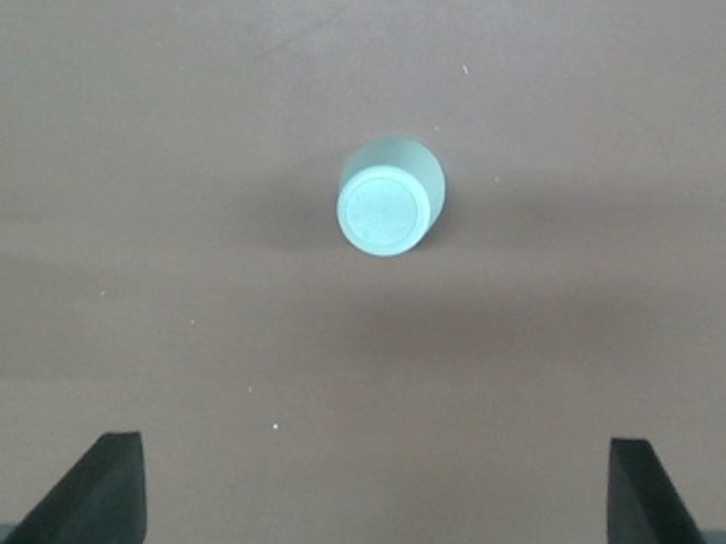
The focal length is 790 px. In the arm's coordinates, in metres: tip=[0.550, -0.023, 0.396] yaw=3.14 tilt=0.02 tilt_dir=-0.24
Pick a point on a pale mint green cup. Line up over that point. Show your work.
Pale mint green cup: at (388, 204)
Spot straight below the gripper: (425, 209)
Gap right in the picture ≈ -0.022 m
Gap up in the picture ≈ 0.004 m
Picture right, in the arm's axes = (cos(yaw), sin(yaw)) = (cos(3.14), sin(3.14)) = (-1.000, 0.002)
Picture up, in the arm's axes = (-sin(yaw), cos(yaw)) = (-0.002, -1.000)
Move = gap right × picture right + gap up × picture up = -0.022 × (-1.000, 0.002) + 0.004 × (-0.002, -1.000) = (0.022, -0.004) m
Goal = tip + move = (0.550, -0.023) + (0.022, -0.004) = (0.572, -0.027) m
Length of the move = √(0.022² + (-0.004)²) = 0.022 m
Lined up to begin with (within 0.02 m)? 0.022 ≥ 0.02, so no
